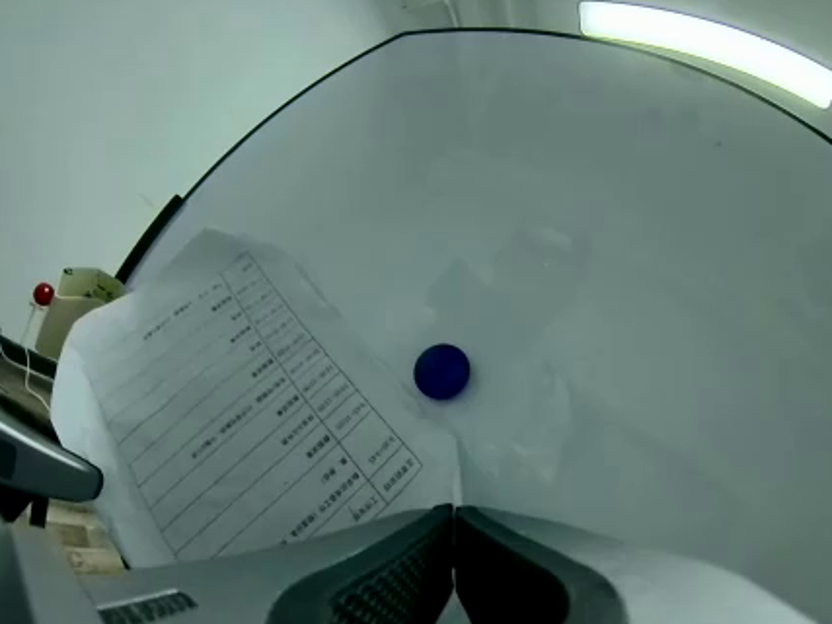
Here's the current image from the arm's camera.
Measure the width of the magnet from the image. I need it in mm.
32 millimeters
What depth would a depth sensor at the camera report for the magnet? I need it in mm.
160 millimeters
